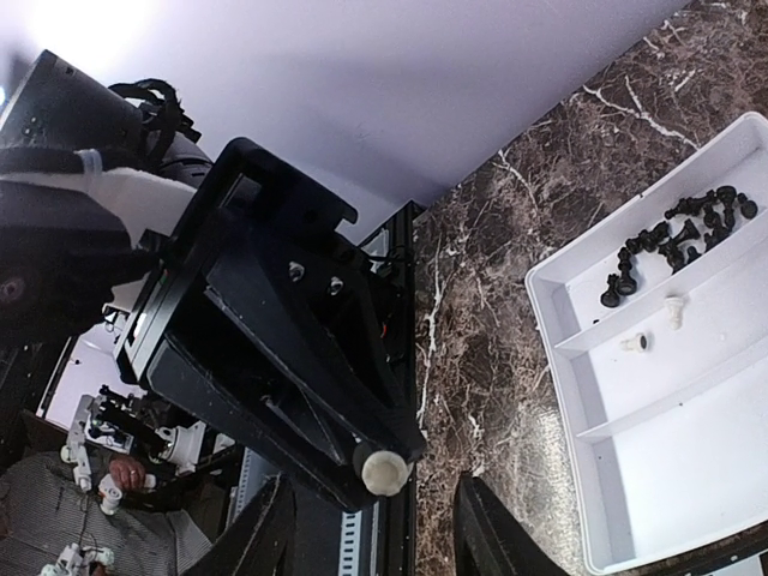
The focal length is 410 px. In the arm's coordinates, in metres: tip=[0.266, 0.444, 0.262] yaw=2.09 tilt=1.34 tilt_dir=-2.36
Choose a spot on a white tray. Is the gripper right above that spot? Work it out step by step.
White tray: at (665, 420)
Going straight down, the gripper lands at: (374, 497)
Offset right in the picture ~ 0.041 m
Offset up in the picture ~ 0.069 m
Picture right, in the arm's axes = (cos(yaw), sin(yaw)) = (cos(2.09), sin(2.09)) = (-0.496, 0.868)
Picture up, in the arm's axes = (-sin(yaw), cos(yaw)) = (-0.868, -0.496)
Move = offset right * picture right + offset up * picture up = 0.041 * (-0.496, 0.868) + 0.069 * (-0.868, -0.496) = (-0.080, 0.001) m
Target = tip + move = (0.266, 0.444) + (-0.080, 0.001) = (0.186, 0.445) m
Length of the move = sqrt((-0.080)**2 + 0.001**2) = 0.080 m
Lined up (within 0.02 m)? 0.080 >= 0.02, so no
